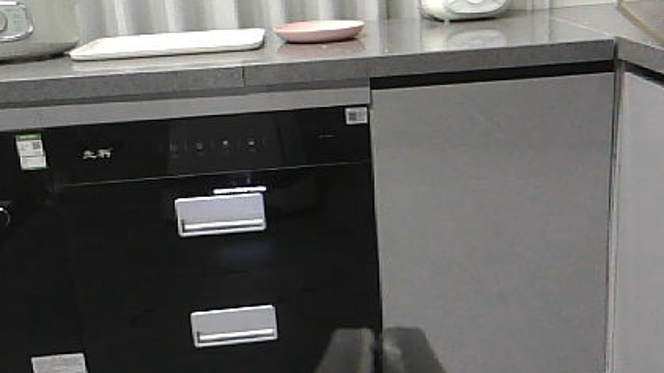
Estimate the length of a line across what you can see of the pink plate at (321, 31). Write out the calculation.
Actual size ~ 18.4 cm
Edges: (274, 31), (359, 31)
Size in pixels = 359 - 274 = 85 px
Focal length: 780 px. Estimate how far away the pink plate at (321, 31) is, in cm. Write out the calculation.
Distance from the camera = focal length * actual size / size in pixels = 780 * 18.4 / 85 = 168.8 cm
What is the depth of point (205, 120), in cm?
143.7
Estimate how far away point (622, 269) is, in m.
1.536
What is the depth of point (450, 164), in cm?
150.5
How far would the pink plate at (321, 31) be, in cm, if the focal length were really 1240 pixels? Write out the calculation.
Distance from the camera = focal length * actual size / size in pixels = 1240 * 18.4 / 85 = 268.4 cm
